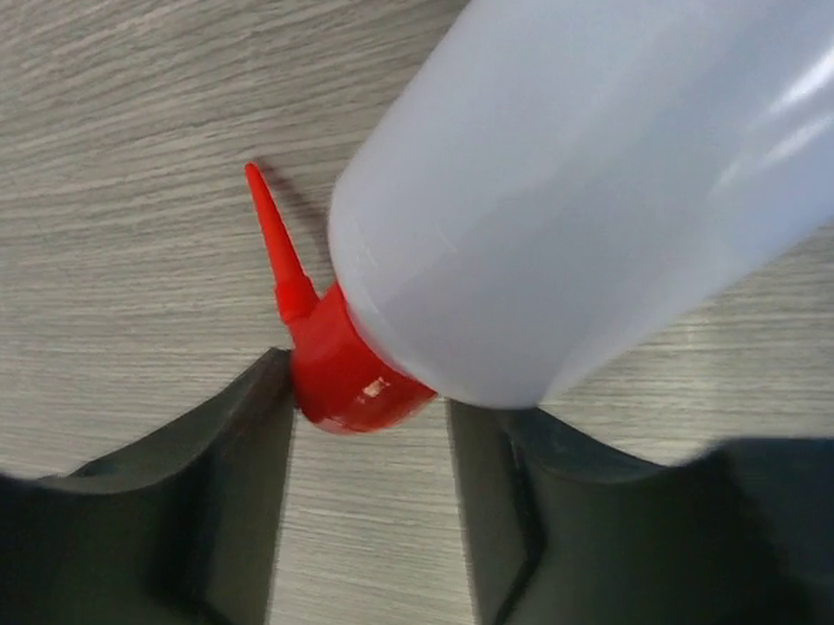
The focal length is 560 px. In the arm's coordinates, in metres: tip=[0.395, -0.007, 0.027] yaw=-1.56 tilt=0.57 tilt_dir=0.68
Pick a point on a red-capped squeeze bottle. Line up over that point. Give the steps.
Red-capped squeeze bottle: pixel (348, 390)
Spot straight below the gripper: (370, 362)
Offset right in the image ≈ 0.007 m, after correcting for the viewing angle (in raw pixels, the point is left of the landing spot)
Offset up in the image ≈ 0.012 m, after correcting for the viewing angle (in raw pixels, the point is below the landing spot)
Image right, in the arm's axes = (cos(yaw), sin(yaw)) = (cos(-1.56), sin(-1.56)) = (0.011, -1.000)
Image up, in the arm's axes = (-sin(yaw), cos(yaw)) = (1.000, 0.011)
Move = offset right · image right + offset up · image up = 0.007 · (0.011, -1.000) + 0.012 · (1.000, 0.011) = (0.012, -0.007) m
New position = tip + move = (0.395, -0.007) + (0.012, -0.007) = (0.407, -0.014) m
Distance to move = √(0.012² + (-0.007)²) = 0.014 m
Already lined up (within 0.02 m)? 0.014 < 0.02, so yes
